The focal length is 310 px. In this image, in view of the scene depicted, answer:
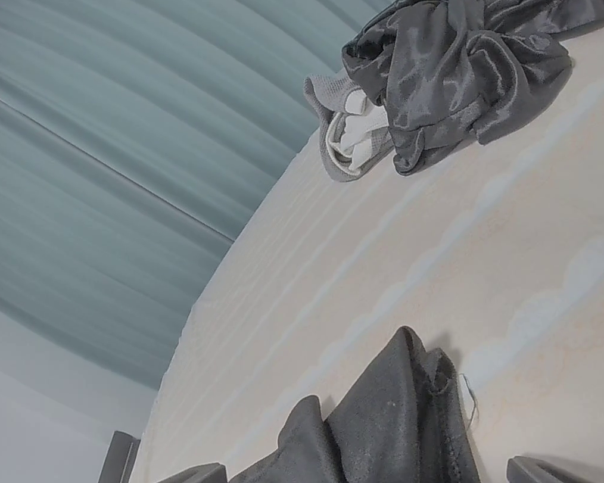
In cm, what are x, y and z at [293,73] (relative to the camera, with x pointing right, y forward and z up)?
(-5.8, 138.5, 76.6)

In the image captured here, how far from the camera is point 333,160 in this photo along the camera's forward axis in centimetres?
38.1

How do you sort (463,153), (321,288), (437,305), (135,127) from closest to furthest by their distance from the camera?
(437,305), (463,153), (321,288), (135,127)

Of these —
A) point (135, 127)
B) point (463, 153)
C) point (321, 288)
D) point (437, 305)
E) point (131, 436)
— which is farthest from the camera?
point (131, 436)

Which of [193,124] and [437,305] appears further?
[193,124]

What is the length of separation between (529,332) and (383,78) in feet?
0.794

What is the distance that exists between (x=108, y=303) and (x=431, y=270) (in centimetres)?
218.2

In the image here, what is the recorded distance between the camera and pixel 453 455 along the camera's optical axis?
82 mm

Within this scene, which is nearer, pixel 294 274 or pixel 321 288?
pixel 321 288

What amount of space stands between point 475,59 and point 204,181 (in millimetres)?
1560

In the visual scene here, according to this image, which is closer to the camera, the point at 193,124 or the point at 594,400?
the point at 594,400

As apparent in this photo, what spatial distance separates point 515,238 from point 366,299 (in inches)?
4.14

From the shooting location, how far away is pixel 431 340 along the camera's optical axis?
130mm

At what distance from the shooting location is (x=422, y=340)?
135 mm

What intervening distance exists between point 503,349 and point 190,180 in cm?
167.9

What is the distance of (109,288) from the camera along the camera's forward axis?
71.35 inches

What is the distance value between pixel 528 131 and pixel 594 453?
175 millimetres

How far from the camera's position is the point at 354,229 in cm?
28.9

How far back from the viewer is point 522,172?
5.55 inches

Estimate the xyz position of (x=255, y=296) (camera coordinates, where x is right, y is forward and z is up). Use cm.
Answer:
(-7.4, 48.4, -8.5)

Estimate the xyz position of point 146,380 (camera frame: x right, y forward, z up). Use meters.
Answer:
(-1.244, 2.147, -1.005)

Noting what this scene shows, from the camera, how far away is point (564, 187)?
112 mm

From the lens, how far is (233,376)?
369 mm
